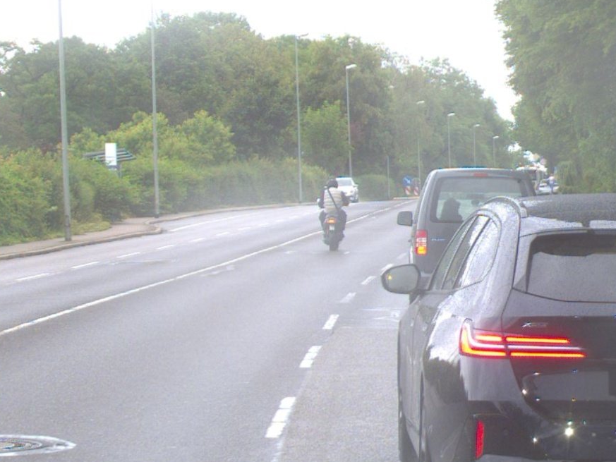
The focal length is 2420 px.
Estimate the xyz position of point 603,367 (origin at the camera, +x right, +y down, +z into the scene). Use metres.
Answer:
(1.12, 0.51, 9.09)

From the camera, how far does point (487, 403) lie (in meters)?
9.14

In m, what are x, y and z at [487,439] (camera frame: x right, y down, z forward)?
(0.68, 0.78, 9.11)

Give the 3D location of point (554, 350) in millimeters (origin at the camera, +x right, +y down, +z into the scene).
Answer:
(928, 448, 9100)

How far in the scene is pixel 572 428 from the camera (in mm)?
9102

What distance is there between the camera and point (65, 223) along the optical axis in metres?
72.7

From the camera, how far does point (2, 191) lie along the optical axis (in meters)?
64.9

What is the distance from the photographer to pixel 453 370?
9106mm

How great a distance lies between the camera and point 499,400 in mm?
9161

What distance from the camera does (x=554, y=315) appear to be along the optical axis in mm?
9138

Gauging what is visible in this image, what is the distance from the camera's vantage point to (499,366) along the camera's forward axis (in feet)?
29.8

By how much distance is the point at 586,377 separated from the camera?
908 centimetres
